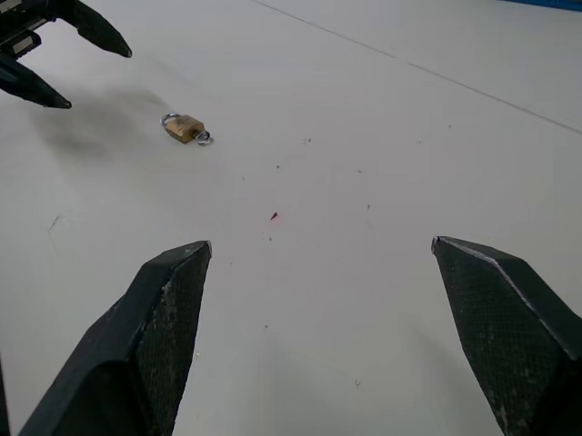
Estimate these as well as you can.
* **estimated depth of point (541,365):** 0.06 meters
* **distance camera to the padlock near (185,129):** 0.29 meters
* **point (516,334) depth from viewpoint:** 0.07 meters
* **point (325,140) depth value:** 0.28 meters
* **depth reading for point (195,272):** 0.09 meters
